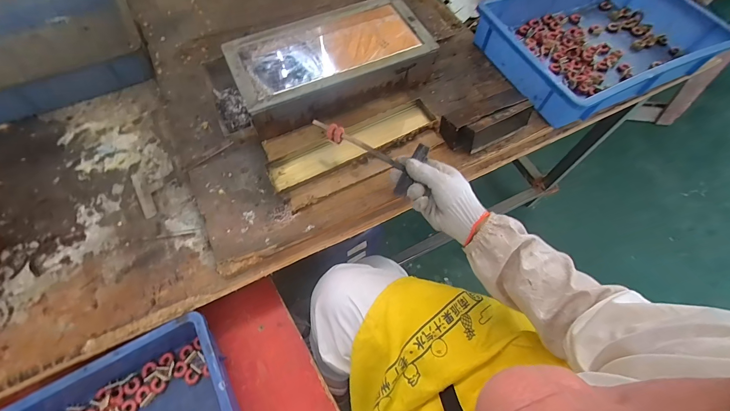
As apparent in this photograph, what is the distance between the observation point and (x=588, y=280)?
1.311ft

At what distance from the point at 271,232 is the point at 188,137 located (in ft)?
0.813

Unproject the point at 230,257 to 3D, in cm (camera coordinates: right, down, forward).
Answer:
(-19.7, 7.6, 47.8)

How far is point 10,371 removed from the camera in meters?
0.427

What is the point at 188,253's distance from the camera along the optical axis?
0.500 metres

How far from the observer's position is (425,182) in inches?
17.77

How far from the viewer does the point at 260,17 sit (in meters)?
0.719

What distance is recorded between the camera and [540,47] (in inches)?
25.95

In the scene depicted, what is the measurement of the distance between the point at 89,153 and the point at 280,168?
35.6 centimetres

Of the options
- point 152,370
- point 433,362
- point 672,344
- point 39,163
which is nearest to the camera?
point 672,344

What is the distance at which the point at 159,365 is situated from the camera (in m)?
0.493

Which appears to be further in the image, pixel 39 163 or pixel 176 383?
pixel 39 163

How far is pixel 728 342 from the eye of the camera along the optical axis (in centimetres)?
20.9

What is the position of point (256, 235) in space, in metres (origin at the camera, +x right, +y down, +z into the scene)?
(-0.164, 0.046, 0.490)

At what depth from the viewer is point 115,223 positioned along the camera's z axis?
523 mm

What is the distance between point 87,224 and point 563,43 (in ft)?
3.061

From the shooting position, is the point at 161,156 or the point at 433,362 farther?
the point at 161,156

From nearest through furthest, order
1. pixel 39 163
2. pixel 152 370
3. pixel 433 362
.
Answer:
pixel 433 362, pixel 152 370, pixel 39 163

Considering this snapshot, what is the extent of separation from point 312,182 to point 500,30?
0.423m

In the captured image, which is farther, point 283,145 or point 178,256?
point 283,145

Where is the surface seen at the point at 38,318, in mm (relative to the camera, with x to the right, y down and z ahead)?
(-460, 159, 457)

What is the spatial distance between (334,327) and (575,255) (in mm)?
2319

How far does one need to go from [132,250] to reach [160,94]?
1.031ft
